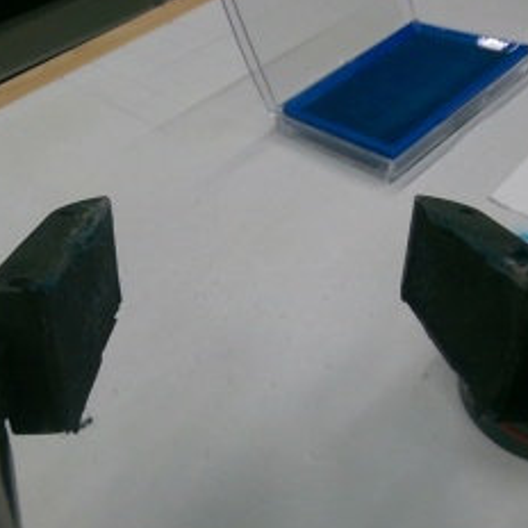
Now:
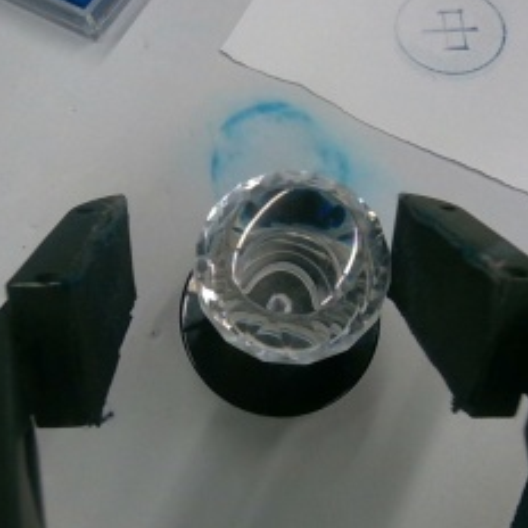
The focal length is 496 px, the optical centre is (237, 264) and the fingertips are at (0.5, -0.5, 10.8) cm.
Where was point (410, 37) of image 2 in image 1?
out of view
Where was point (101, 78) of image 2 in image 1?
[393, 204]
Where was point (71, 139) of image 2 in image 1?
[367, 238]
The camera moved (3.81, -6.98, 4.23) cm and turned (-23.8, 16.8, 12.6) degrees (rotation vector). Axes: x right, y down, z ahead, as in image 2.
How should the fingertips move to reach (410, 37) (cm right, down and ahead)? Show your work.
In image 1: out of view, so can't triangulate
Estimated depth ≈ 18.0 cm
Right of the camera = (x − centre x) × depth / focal length = (410 − 237) × 18.0 / 496 = 6.3 cm
Down from the camera = (y − centre y) × depth / focal length = (37 − 264) × 18.0 / 496 = -8.2 cm
From the fingertips = (right, down, depth) − fingertips = (6.3, -8.2, 18.0) − (0.5, -0.5, 10.8) = (5.8, -7.7, 7.2) cm
Between the fingers? no
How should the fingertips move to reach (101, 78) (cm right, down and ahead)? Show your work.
In image 1: (393, 204)
Lens distortion: small
Without the rotation = (393, 204) rotated by (23.8, -16.8, -12.6) degrees = (211, -43)
Parallax in y = -43 − 78 = -121 px
Pixels from centre = -43 − 264 = -307 px
Depth = (focal length × move down − pixels from centre × move ahead) / parallax = (496 × (-6.98) − (-307) × 4.23) / (-121) = (-3462.08 − (-1298.61)) / (-121) = -2163.47 / (-121) = 17.9 cm
Right of the camera = (x − centre x) × depth / focal length = (101 − 237) × 17.9 / 496 = -4.9 cm
Down from the camera = (y − centre y) × depth / focal length = (78 − 264) × 17.9 / 496 = -6.7 cm
From the fingertips = (right, down, depth) − fingertips = (-4.9, -6.7, 17.9) − (0.5, -0.5, 10.8) = (-5.4, -6.2, 7.1) cm
Between the fingers? no
